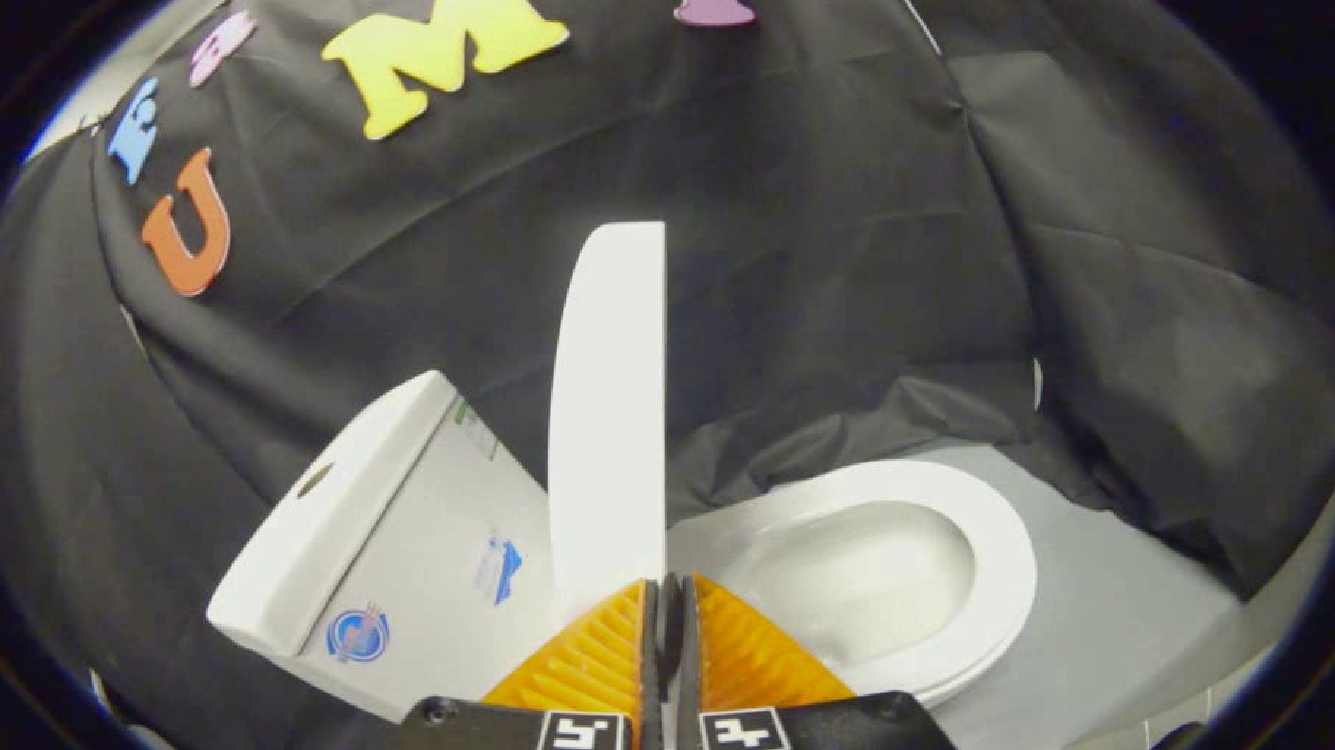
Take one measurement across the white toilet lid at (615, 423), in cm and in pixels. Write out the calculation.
Actual size: about 3.7 cm
Edge pixels: (549, 423), (663, 423)
Size in pixels = 663 - 549 = 114 px
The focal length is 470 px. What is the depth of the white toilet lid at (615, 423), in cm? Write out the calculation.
Distance = focal length * actual size / size in pixels = 470 * 3.7 / 114 = 15.3 cm
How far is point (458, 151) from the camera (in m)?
0.653
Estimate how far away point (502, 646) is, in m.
0.331
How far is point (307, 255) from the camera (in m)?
0.673
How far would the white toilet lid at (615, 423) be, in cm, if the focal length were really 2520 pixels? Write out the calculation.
Distance = focal length * actual size / size in pixels = 2520 * 3.7 / 114 = 81.8 cm
